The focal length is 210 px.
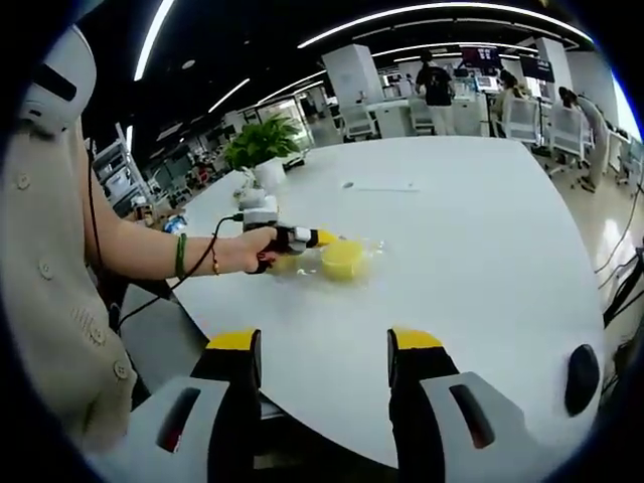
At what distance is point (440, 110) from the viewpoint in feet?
6.690

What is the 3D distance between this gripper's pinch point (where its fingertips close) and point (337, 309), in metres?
0.213

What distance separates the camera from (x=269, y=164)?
0.903m

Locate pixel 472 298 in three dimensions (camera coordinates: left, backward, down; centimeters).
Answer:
(-22.1, -25.0, 9.0)

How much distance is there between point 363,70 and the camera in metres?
4.163

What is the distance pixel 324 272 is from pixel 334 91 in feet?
19.292

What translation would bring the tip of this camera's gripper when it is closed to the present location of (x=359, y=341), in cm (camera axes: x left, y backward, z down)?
(-4.0, -14.5, 9.2)

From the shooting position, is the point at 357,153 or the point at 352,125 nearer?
the point at 357,153

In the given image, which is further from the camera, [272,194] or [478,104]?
[478,104]

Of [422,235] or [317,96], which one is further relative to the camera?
[317,96]

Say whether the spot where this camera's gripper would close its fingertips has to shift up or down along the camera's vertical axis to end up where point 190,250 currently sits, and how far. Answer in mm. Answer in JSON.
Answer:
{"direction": "up", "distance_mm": 36}

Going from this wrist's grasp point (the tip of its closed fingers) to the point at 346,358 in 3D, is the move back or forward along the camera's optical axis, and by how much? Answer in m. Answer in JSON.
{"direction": "forward", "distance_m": 0.129}

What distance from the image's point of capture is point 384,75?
4654 millimetres

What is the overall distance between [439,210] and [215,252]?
1.513 ft

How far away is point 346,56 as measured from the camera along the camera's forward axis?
3999mm

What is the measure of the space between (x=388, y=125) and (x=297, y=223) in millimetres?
2948

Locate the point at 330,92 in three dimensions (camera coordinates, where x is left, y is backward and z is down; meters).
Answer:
(-0.179, -4.704, -3.887)

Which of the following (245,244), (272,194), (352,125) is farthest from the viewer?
(352,125)

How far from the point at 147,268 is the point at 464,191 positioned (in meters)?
0.685

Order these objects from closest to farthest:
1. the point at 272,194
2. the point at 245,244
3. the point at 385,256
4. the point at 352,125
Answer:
1. the point at 245,244
2. the point at 385,256
3. the point at 272,194
4. the point at 352,125

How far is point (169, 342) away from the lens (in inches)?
11.73

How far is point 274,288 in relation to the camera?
0.420 meters

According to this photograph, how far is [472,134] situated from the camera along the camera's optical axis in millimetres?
2146

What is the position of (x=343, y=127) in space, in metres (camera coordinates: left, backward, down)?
(-0.349, -3.375, -1.946)

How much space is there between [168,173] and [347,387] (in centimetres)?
673.2

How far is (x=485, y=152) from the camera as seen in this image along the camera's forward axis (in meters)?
0.596

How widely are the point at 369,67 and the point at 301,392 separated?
645.4 cm
